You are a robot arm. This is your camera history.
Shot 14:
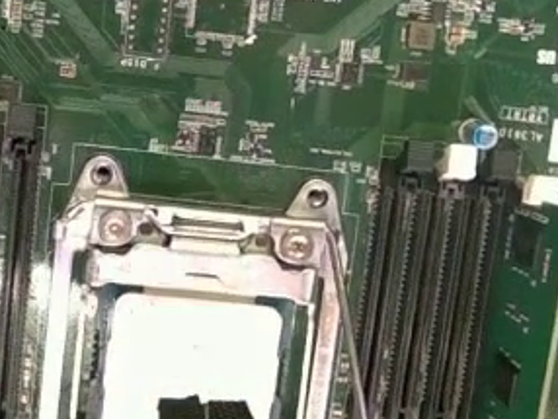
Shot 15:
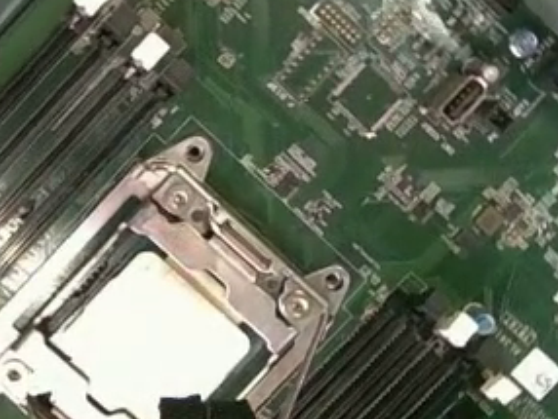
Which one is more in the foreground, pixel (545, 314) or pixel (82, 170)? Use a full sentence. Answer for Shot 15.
Of pixel (82, 170) and pixel (545, 314), the one nearer the lens is pixel (82, 170).
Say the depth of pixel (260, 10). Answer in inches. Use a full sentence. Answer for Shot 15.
From the lens, pixel (260, 10) is about 8.7 in away.
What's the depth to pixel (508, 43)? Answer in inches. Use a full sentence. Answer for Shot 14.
Looking through the camera, pixel (508, 43) is about 8.3 in away.
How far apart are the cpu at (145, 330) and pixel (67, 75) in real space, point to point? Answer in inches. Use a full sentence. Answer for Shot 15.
The distance from the cpu at (145, 330) to pixel (67, 75) is 3.0 in.
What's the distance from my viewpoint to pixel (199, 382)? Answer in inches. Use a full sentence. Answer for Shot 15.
Pixel (199, 382) is at a depth of 9.0 in.
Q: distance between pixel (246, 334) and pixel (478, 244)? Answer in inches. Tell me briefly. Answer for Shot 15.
Straight-line distance, pixel (246, 334) to pixel (478, 244): 3.0 in.
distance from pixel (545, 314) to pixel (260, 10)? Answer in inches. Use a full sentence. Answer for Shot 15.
Taking depth into account, pixel (545, 314) and pixel (260, 10) are 5.0 in apart.
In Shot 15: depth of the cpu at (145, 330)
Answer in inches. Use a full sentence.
From the lens, the cpu at (145, 330) is about 8.8 in away.
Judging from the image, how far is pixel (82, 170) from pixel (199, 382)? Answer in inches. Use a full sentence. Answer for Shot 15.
Measured in 3D, the distance from pixel (82, 170) to pixel (199, 382) is 2.8 in.
